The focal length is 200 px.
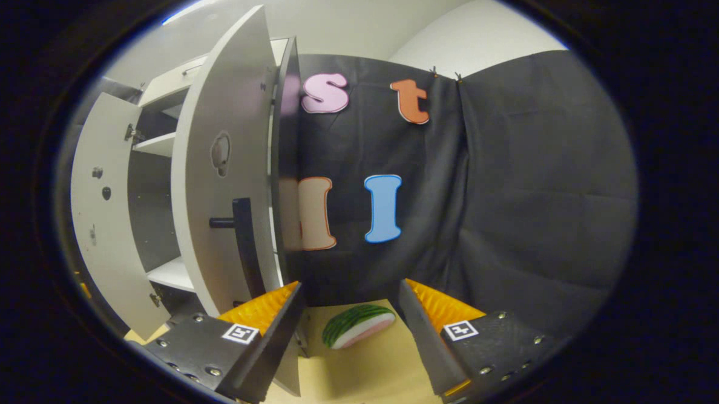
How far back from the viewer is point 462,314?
3.20 inches

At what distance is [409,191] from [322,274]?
0.557 m

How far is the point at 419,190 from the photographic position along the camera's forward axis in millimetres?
830

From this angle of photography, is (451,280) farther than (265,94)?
Yes

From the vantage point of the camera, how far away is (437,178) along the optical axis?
32.41 inches

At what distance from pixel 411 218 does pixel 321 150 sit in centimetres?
50.4

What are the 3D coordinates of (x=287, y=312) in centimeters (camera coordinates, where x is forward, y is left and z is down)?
(9.6, 4.4, 7.9)

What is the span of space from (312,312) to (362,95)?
3.705 ft

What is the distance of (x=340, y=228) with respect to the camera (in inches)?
30.41

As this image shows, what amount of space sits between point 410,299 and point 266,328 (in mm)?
94

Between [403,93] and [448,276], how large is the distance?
3.603 ft

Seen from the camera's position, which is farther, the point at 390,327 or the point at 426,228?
the point at 426,228

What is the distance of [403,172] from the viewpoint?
80.4 cm

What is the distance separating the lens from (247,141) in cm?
23.4

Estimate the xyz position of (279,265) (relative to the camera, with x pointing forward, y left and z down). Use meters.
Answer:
(0.362, 0.167, 0.151)

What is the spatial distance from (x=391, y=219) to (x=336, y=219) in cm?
23.5

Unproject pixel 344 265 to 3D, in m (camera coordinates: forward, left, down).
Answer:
(0.798, 0.065, 0.311)

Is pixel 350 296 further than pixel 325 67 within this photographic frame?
Yes

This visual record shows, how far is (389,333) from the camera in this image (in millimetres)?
578

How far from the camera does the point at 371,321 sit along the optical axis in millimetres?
582

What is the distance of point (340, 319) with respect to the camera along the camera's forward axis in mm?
590

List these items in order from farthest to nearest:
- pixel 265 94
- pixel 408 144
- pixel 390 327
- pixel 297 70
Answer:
1. pixel 408 144
2. pixel 390 327
3. pixel 297 70
4. pixel 265 94

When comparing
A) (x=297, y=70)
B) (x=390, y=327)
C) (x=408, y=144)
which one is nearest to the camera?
(x=297, y=70)
